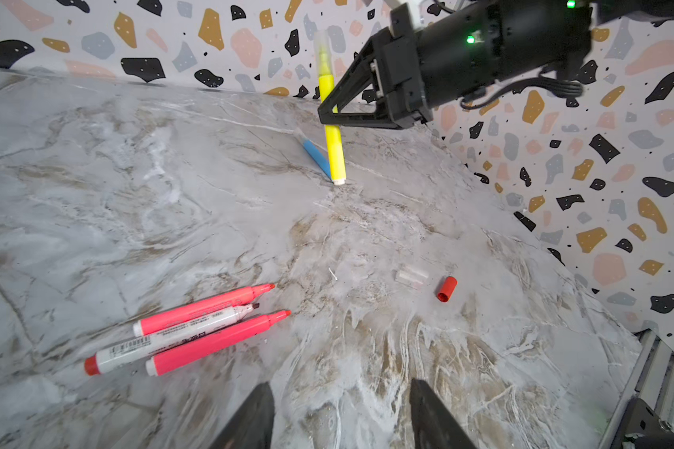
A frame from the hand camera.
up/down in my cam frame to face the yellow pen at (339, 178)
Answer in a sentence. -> In the wrist camera frame, the gripper points at the yellow pen at (339, 178) by going up.
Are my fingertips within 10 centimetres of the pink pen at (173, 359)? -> no
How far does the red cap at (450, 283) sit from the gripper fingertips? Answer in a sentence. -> The distance separating the red cap at (450, 283) from the fingertips is 32.3 centimetres.
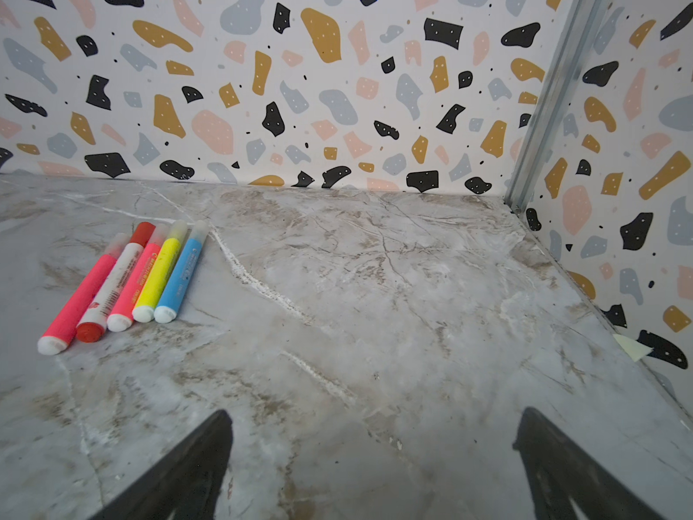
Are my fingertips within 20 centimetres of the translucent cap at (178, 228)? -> no
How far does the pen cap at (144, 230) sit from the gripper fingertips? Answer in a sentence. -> The distance separating the pen cap at (144, 230) from the fingertips is 33.7 centimetres.
